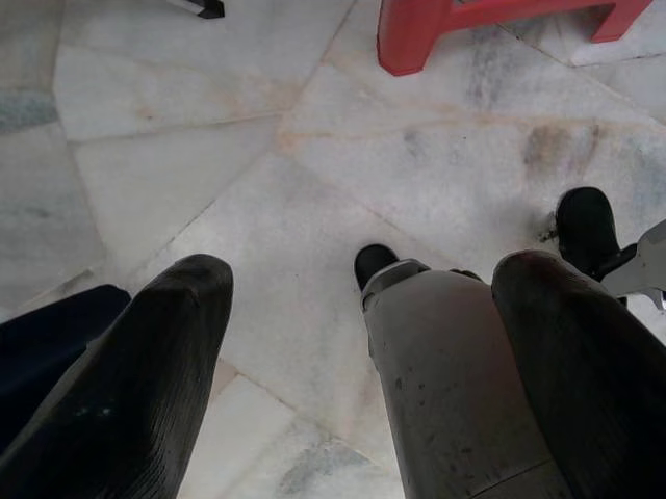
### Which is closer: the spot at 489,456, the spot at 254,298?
The spot at 489,456.

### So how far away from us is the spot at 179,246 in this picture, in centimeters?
~63.0 cm.

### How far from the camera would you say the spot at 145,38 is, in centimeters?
~61.6 cm.

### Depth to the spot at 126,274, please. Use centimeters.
~63.7 cm.

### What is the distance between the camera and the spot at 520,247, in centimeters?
~60.5 cm.

